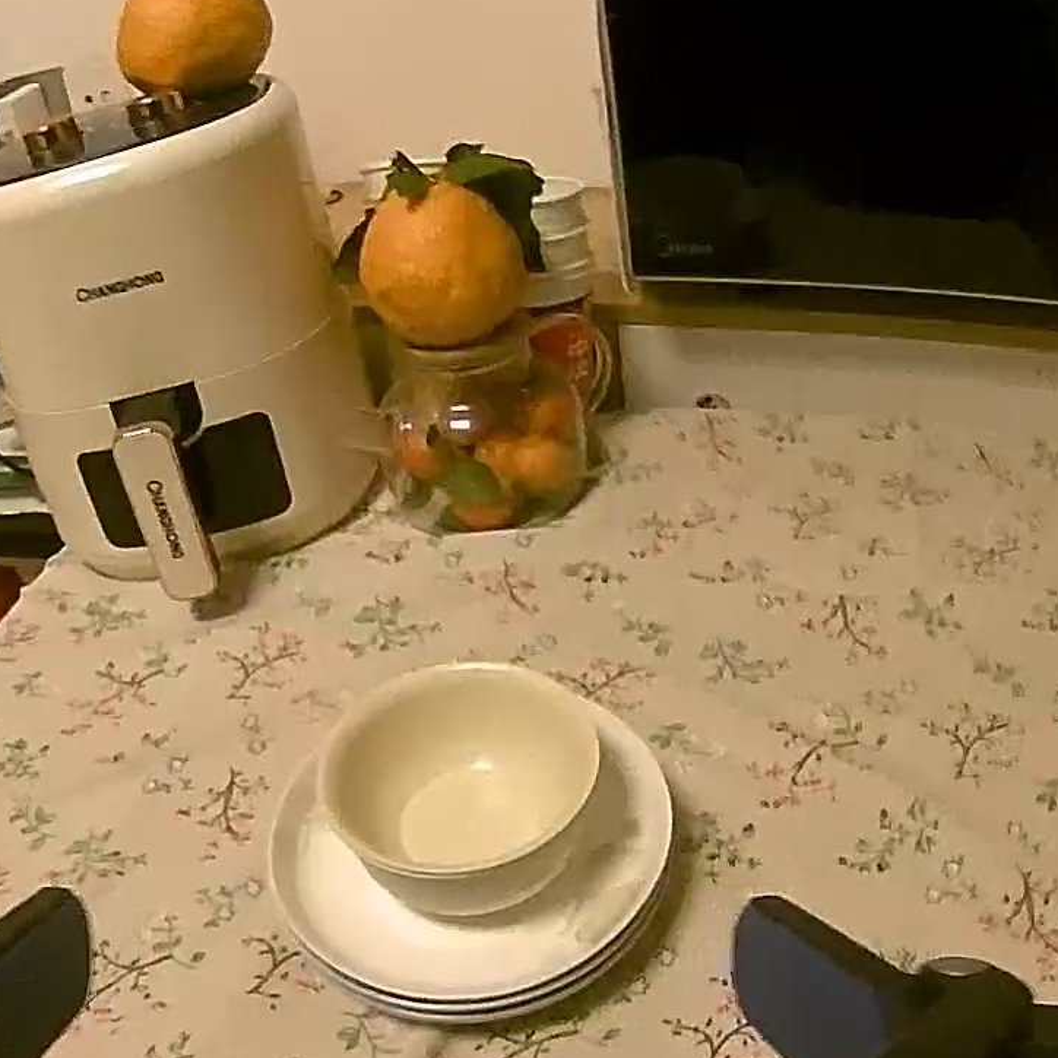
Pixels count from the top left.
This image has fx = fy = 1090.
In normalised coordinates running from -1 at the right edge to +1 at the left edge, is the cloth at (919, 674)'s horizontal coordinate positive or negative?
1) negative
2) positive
1
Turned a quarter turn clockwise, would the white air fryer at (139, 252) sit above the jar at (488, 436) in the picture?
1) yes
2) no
1
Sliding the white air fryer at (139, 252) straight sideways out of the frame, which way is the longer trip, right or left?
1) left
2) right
2
